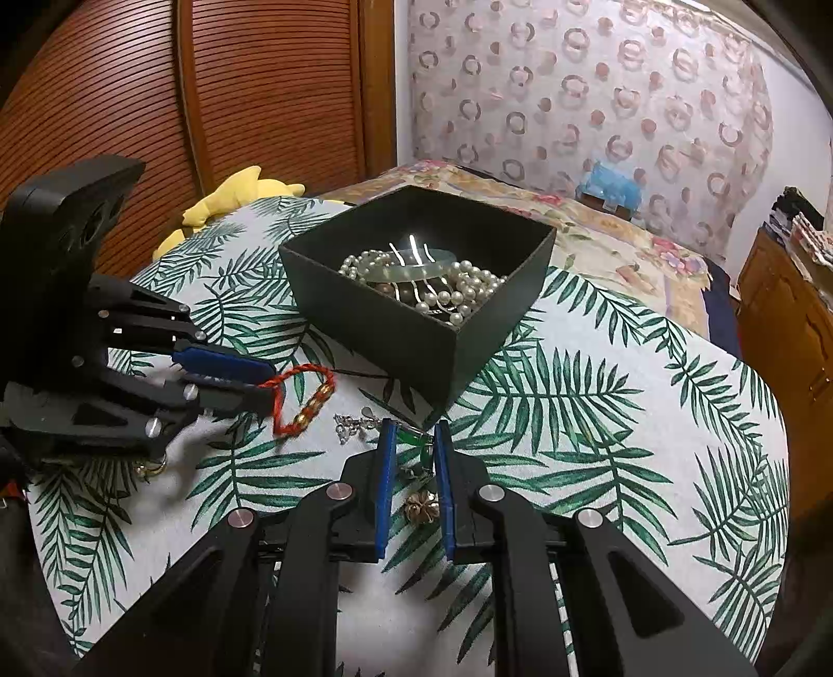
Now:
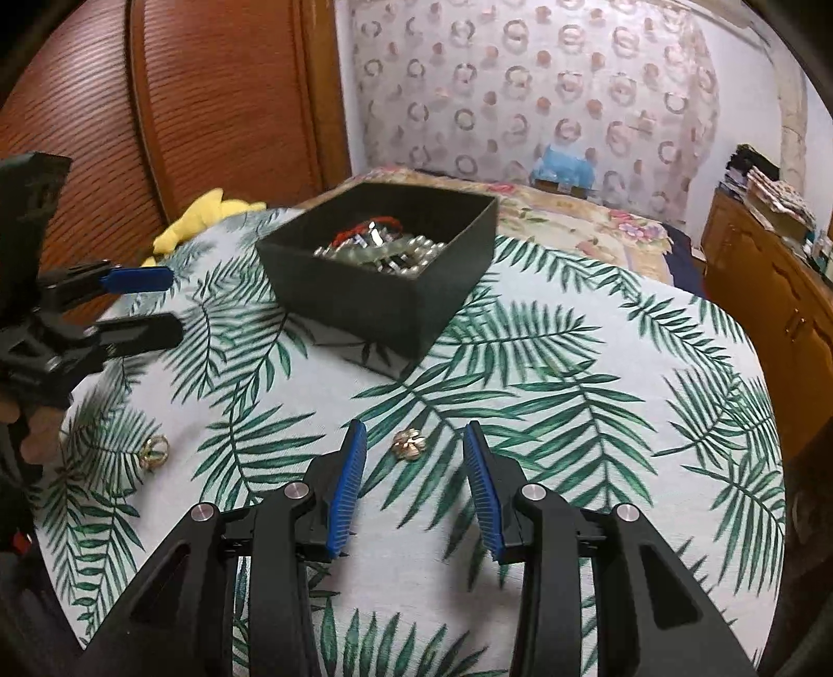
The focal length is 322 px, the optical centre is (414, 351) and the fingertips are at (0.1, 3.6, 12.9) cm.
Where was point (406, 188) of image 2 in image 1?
[455, 201]
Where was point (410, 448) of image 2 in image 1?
[422, 513]
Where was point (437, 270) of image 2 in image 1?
[482, 314]
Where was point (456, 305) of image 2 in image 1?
[495, 346]
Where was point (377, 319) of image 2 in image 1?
[407, 356]
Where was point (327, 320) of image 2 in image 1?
[350, 343]
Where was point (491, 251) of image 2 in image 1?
[539, 285]
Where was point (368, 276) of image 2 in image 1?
[407, 314]
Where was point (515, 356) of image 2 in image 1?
[550, 418]
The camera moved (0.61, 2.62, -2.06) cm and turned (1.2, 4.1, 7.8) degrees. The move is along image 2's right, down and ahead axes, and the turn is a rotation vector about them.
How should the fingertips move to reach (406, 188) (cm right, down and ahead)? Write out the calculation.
Same point in image 1: (455, 201)
Lens distortion: too large to triangulate
Depth: about 24.5 cm
Right of the camera: about -0.7 cm
Down from the camera: about -13.6 cm
From the fingertips = (right, down, depth) - fingertips = (-0.7, -13.6, 24.5) - (0.1, 3.6, 12.9) = (-0.8, -17.2, 11.6) cm
If I closed now, would that point be between the fingertips? no
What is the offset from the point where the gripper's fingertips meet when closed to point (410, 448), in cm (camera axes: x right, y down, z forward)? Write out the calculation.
Same point in image 1: (422, 513)
Lens distortion: too large to triangulate
Depth: about 14.4 cm
Right of the camera: about -0.2 cm
Down from the camera: about 4.5 cm
From the fingertips = (right, down, depth) - fingertips = (-0.2, 4.5, 14.4) - (0.1, 3.6, 12.9) = (-0.3, 0.9, 1.5) cm
If I closed now, would that point be between the fingertips? maybe
